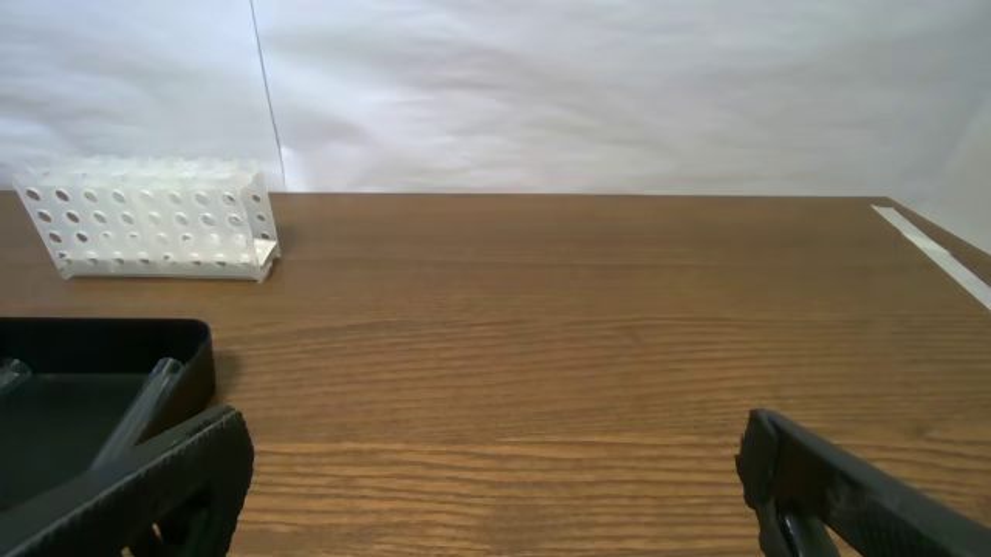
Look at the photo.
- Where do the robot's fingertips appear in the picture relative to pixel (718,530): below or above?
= above
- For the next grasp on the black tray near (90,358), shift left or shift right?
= left
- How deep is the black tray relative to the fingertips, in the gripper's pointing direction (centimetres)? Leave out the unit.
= 19.4
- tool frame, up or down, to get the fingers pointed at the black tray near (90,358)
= down
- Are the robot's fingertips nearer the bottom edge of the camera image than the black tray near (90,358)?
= yes
